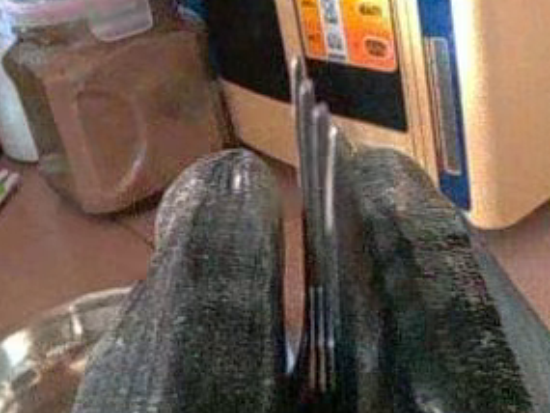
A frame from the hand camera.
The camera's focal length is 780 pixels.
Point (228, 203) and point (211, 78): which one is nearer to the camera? Point (228, 203).
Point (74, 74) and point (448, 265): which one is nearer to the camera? Point (448, 265).
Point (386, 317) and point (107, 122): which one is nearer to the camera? Point (386, 317).
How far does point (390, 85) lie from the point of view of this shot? 37.8 cm.
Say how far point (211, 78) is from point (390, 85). 15.8 cm.
